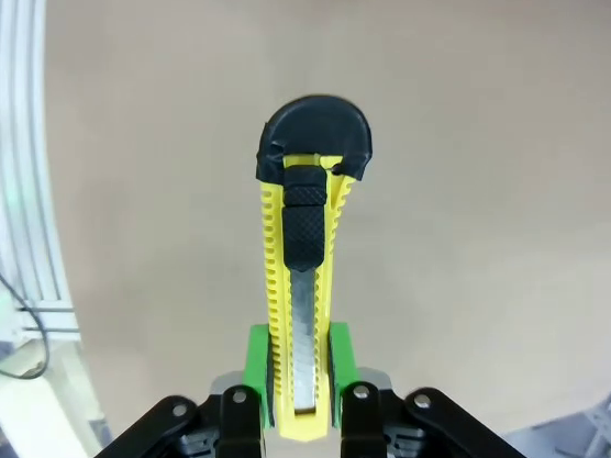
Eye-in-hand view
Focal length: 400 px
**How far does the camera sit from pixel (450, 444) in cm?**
Depth: 8.5 cm.

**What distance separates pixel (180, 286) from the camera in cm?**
I'd say 30.4 cm.

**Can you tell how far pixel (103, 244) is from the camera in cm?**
Around 29.2 cm.

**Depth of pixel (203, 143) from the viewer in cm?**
It's roughly 27.9 cm from the lens.

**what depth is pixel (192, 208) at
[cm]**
About 29.0 cm from the camera.

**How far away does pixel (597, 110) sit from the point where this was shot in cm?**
Approximately 28.4 cm.

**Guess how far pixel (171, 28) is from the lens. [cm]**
The camera is 25.7 cm from pixel (171, 28).

